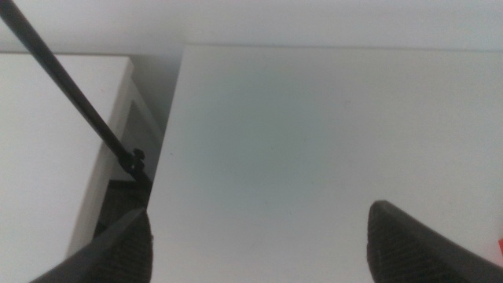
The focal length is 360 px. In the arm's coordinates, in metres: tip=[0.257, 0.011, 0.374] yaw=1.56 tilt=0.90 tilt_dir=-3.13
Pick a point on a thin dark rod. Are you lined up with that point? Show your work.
Thin dark rod: at (71, 94)
Spot straight below the gripper: below the image
Offset right in the image ≈ -0.245 m
Offset up in the image ≈ 0.259 m
Image right, in the arm's axes = (cos(yaw), sin(yaw)) = (cos(1.56), sin(1.56)) = (0.011, 1.000)
Image up, in the arm's axes = (-sin(yaw), cos(yaw)) = (-1.000, 0.011)
Move = offset right · image right + offset up · image up = -0.245 · (0.011, 1.000) + 0.259 · (-1.000, 0.011) = (-0.262, -0.242) m
Target = tip + move = (0.257, 0.011) + (-0.262, -0.242) = (-0.005, -0.231) m
Length of the move = √((-0.262)² + (-0.242)²) = 0.357 m
Lined up (within 0.02 m)? 0.357 ≥ 0.02, so no
